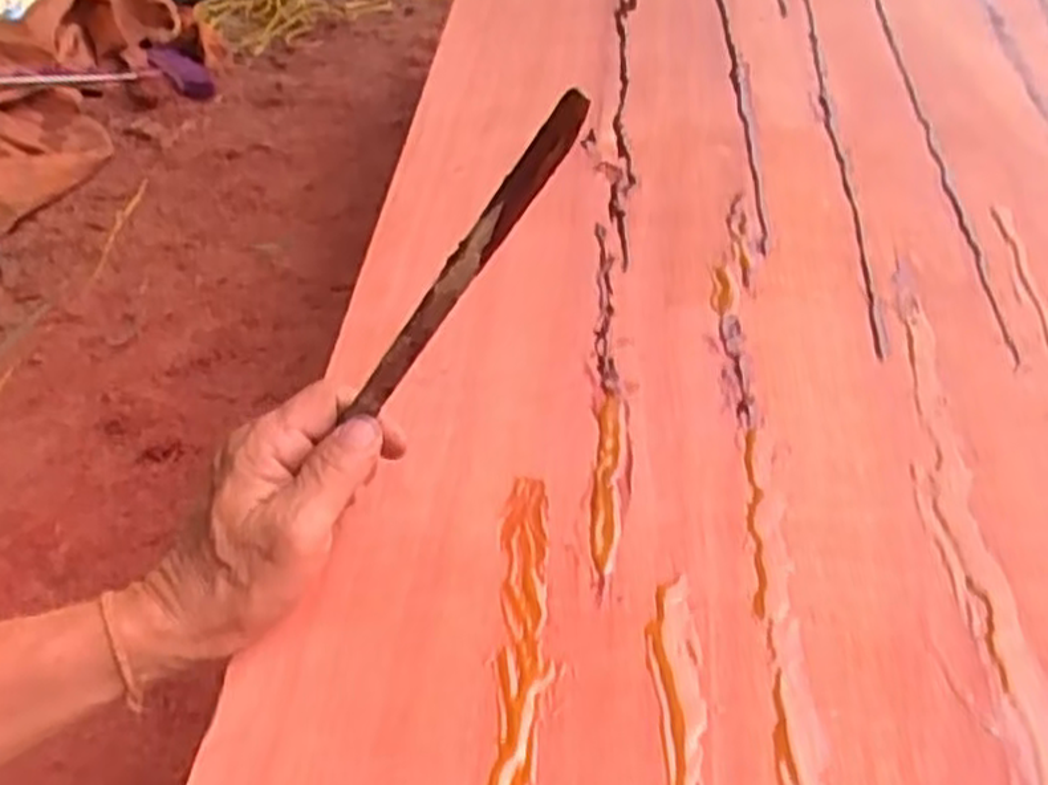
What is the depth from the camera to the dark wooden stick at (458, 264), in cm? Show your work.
Opposite edges: (584, 97), (360, 415)
Real span across the view: about 14.9 cm
Span in the image = sqrt((584 - 360)^2 + (415 - 97)^2) = 389 px
Focal length: about 960 px
Distance = focal length * real span / span in the image = 960 * 14.9 / 389 = 36.8 cm
